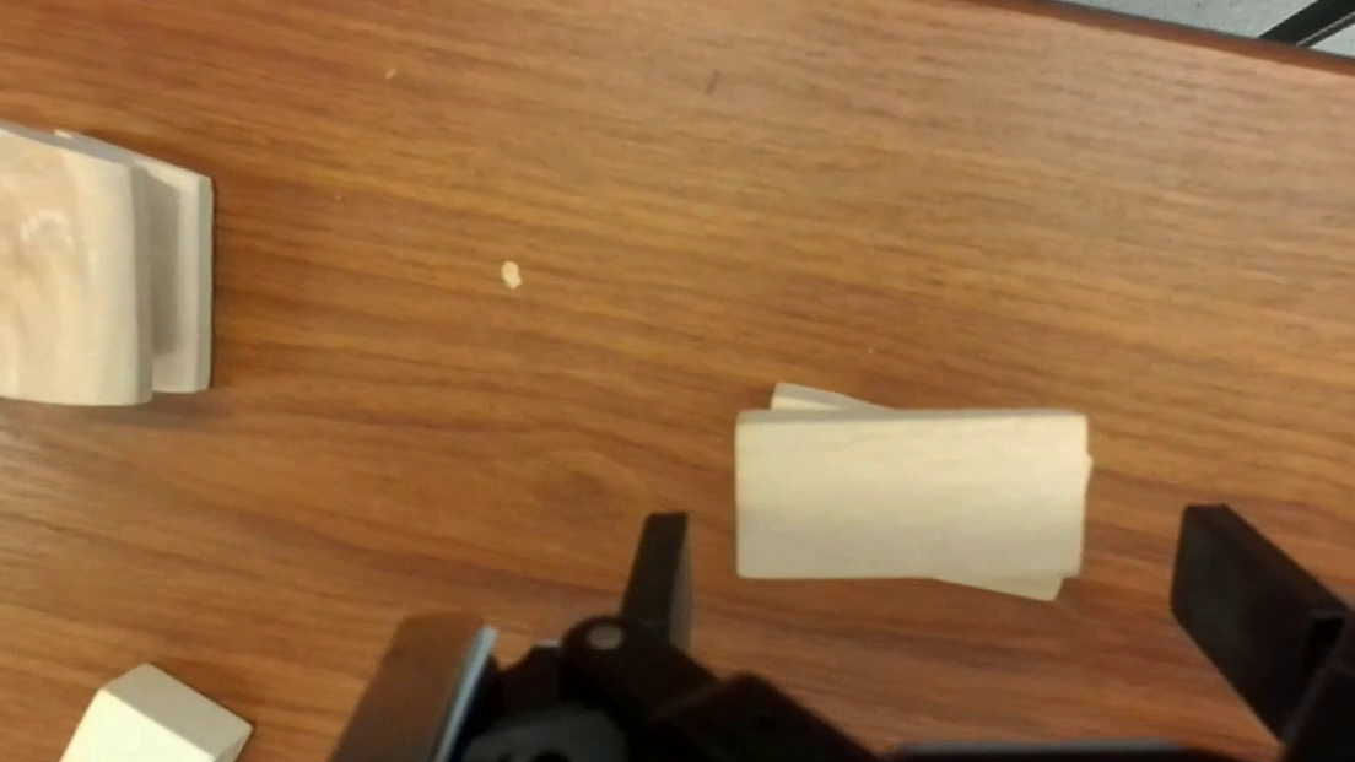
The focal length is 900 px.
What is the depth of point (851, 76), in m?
0.192
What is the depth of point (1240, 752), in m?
0.214
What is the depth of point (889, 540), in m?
0.177
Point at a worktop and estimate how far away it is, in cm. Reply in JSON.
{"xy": [428, 184], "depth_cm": 20.0}
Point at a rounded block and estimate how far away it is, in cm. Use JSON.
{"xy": [68, 269], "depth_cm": 17.8}
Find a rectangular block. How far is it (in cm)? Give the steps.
Position in the image: (912, 492)
Opposite edges: (737, 495), (1083, 493)
Size in pixels = √((1083 − 737)² + (495 − 493)²) = 346 px
Physical size ≈ 6.7 cm
Distance = focal length × physical size ÷ size in pixels = 900 × 6.7 ÷ 346 = 17.4 cm
